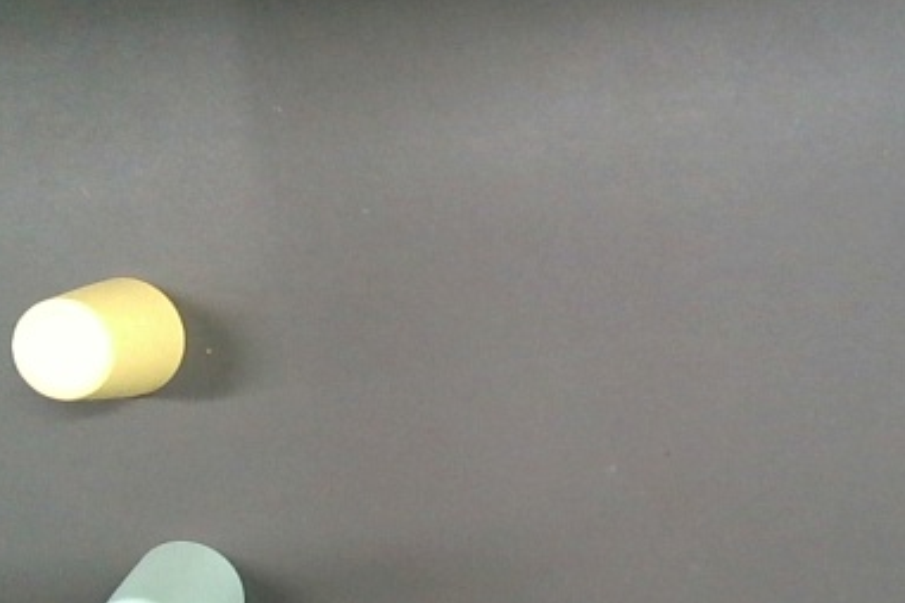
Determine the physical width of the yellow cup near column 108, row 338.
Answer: That'd be about 68 mm.
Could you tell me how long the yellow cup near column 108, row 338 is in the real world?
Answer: Around 101 mm long.
